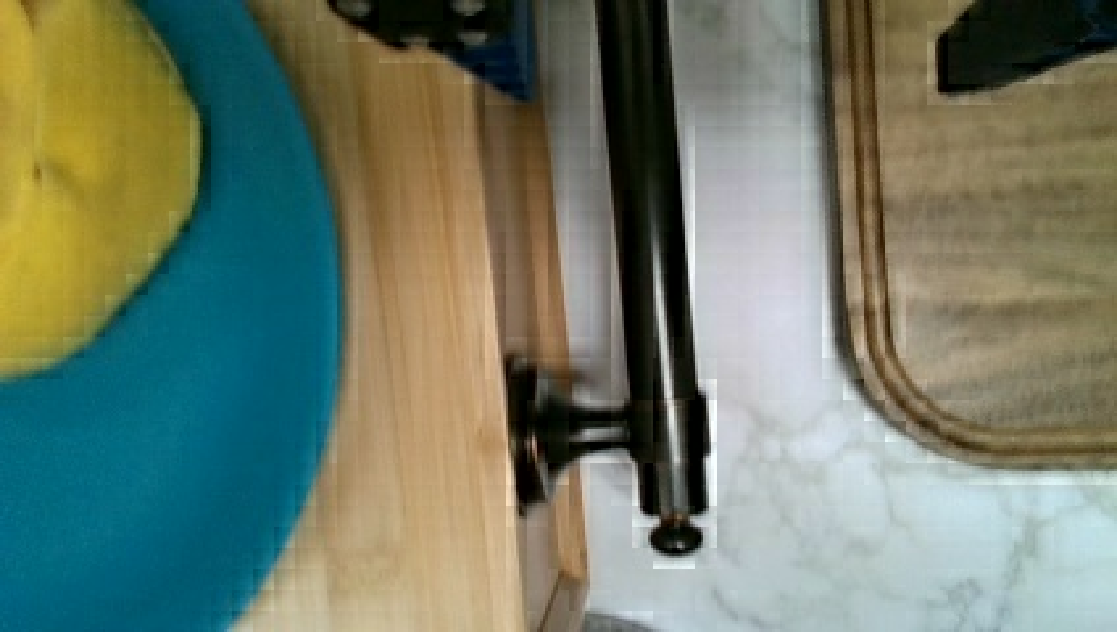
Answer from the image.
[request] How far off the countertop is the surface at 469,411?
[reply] ~12.8 cm
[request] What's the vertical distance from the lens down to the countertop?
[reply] ~32.8 cm
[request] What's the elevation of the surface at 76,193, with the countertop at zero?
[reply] ~17.0 cm
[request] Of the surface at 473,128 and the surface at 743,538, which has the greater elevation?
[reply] the surface at 473,128
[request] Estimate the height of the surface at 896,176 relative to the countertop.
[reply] ~1.5 cm
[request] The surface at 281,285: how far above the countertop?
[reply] ~14.0 cm
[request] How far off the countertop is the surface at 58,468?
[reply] ~12.8 cm
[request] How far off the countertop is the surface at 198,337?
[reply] ~13.1 cm
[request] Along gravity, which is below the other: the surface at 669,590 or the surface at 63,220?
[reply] the surface at 669,590
